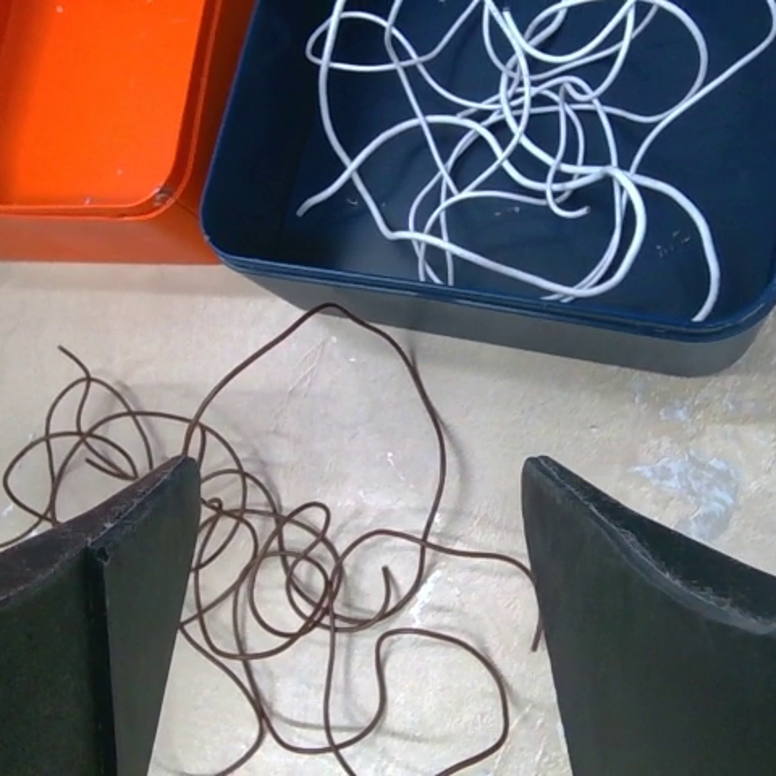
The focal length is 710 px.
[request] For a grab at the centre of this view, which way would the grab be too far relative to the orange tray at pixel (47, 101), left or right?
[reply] right
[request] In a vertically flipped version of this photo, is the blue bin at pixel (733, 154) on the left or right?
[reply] right
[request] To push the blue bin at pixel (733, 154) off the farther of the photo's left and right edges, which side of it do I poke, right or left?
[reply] right
